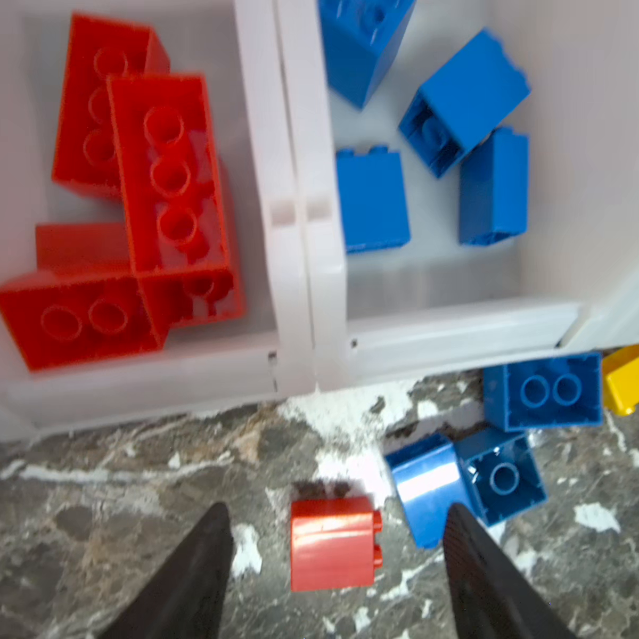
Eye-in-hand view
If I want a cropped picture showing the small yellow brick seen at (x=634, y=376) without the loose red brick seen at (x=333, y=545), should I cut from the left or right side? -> left
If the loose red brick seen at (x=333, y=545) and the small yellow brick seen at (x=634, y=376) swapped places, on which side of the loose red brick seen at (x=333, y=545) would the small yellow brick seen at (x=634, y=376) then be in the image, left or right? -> left
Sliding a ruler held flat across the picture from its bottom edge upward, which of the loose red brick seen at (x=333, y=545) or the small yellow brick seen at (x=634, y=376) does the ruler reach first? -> the loose red brick
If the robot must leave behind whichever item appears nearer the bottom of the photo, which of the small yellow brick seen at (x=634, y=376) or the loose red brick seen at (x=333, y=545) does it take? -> the small yellow brick
